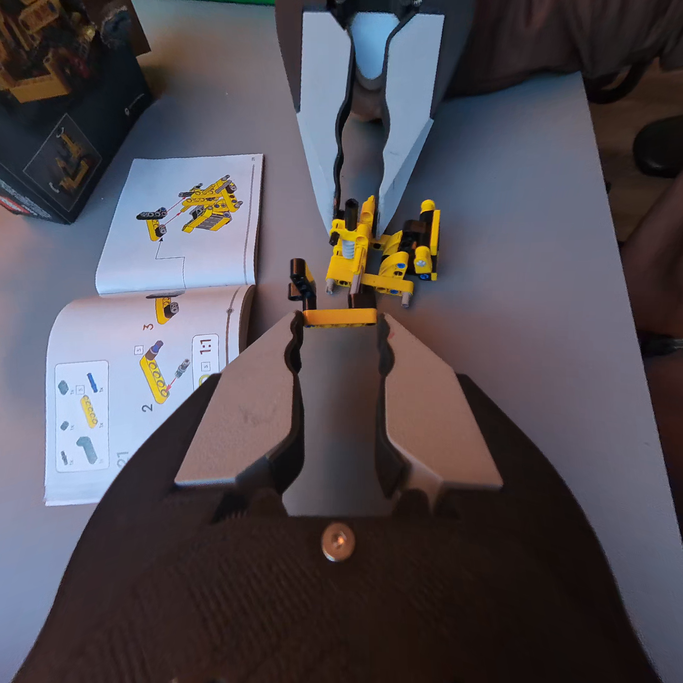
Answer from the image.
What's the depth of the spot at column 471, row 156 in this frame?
0.225 m.

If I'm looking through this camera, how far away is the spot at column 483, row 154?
0.225 m.

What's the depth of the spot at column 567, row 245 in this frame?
0.195 m.

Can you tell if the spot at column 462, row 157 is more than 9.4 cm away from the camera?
Yes.

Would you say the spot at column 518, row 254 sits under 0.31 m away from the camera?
Yes.

